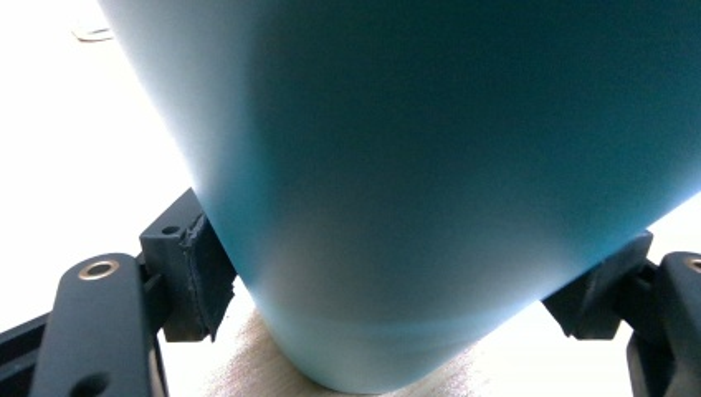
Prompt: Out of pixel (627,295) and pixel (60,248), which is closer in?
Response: pixel (627,295)

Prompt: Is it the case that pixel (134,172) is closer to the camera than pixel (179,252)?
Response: nope

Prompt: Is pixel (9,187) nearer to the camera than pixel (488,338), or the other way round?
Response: pixel (488,338)

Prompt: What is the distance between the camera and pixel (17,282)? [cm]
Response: about 11.1 cm

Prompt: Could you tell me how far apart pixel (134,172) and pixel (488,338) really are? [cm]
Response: about 14.5 cm

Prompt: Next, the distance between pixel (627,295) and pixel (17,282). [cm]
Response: about 16.5 cm

